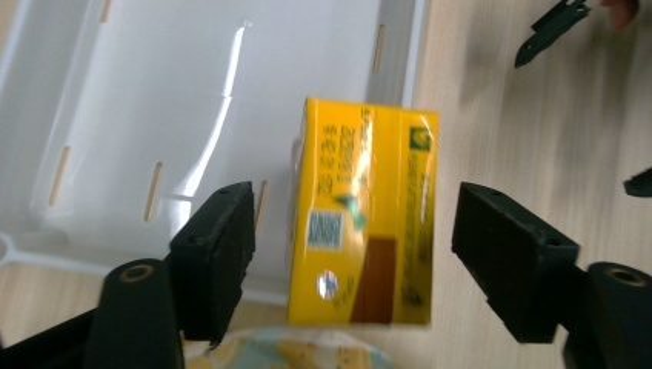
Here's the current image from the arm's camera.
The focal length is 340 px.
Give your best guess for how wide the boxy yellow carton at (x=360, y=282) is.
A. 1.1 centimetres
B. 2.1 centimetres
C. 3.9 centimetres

C.

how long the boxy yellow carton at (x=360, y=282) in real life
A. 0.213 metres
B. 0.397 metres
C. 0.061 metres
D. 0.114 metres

C.

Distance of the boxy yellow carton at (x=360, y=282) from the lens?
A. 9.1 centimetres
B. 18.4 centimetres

A.

